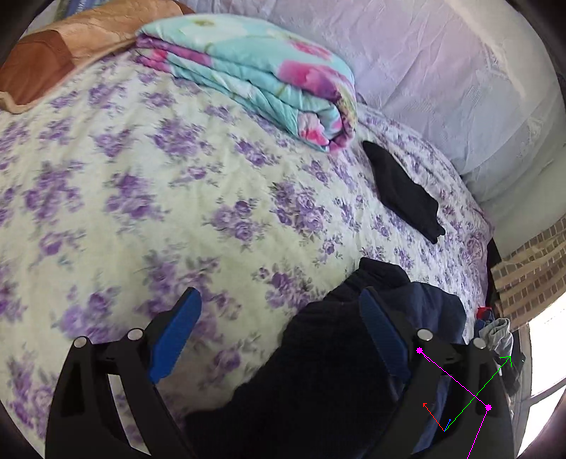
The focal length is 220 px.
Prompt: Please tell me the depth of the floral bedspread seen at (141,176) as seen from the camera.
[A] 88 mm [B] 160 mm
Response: B

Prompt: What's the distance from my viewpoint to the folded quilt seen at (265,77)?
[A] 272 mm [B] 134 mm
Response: A

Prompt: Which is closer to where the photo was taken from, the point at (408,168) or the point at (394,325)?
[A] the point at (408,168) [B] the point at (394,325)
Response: B

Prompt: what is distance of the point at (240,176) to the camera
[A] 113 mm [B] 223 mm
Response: B

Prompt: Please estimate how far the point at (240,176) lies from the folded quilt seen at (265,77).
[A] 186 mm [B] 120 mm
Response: A

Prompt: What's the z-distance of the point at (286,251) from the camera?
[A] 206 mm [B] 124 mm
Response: A

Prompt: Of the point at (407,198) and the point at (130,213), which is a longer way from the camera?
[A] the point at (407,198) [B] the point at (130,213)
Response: A

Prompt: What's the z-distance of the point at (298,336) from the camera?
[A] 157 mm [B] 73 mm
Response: A

